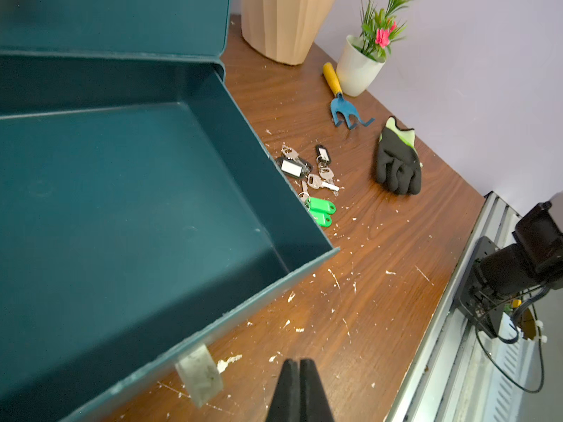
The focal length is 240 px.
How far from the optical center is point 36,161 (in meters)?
0.162

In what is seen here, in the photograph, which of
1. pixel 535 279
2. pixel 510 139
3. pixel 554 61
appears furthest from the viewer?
pixel 510 139

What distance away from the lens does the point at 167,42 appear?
15.8 cm

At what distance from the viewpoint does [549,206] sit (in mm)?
278

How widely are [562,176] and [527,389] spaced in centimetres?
43.5

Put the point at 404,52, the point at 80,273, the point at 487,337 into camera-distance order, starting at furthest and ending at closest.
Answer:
the point at 404,52 → the point at 487,337 → the point at 80,273

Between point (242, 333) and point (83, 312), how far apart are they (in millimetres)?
123

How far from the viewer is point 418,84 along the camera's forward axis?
58.3 cm

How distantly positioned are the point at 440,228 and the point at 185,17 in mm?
460

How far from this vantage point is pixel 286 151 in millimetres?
388

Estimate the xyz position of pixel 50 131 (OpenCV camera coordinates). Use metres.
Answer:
(-0.153, -0.049, 0.172)

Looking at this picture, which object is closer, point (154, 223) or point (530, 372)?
point (154, 223)

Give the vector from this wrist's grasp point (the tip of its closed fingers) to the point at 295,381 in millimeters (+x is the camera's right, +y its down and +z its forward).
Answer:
(-1, -5, -16)

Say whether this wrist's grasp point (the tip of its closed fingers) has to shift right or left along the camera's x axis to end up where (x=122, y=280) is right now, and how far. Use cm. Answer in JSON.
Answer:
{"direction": "left", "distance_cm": 10.5}

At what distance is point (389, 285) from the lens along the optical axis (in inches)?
12.08

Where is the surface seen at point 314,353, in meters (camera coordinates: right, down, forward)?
(0.034, 0.135, 0.229)

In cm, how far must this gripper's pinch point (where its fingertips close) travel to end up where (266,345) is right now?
14.5

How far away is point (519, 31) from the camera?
44.4 centimetres

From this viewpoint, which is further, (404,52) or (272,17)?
(404,52)

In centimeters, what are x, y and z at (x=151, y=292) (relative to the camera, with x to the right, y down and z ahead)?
(-8.3, 5.0, 15.5)

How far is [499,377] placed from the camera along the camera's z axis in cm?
27.9

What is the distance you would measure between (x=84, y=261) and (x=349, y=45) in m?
0.569

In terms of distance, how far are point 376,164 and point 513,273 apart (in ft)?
0.842

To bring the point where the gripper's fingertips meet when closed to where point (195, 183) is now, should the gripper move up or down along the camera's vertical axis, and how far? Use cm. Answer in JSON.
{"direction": "up", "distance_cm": 7.7}

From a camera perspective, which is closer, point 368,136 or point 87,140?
point 87,140

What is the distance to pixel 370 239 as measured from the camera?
0.342m

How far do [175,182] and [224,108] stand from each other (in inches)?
2.61
